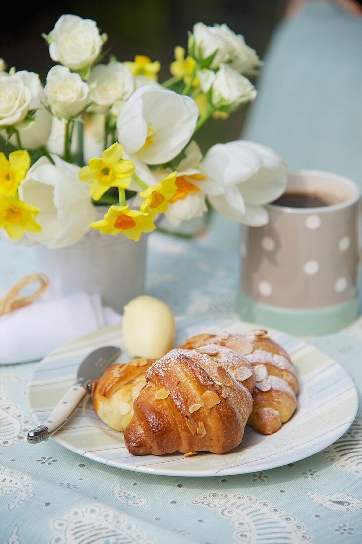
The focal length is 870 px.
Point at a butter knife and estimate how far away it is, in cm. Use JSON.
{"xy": [75, 392], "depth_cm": 55.3}
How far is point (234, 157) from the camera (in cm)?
61.3
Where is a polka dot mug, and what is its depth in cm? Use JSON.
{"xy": [304, 258], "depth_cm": 65.4}
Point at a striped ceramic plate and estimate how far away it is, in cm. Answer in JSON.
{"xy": [253, 451], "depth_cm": 51.0}
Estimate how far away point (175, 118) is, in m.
0.586
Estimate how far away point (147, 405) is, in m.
0.505
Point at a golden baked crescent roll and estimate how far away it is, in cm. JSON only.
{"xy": [192, 402], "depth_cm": 50.0}
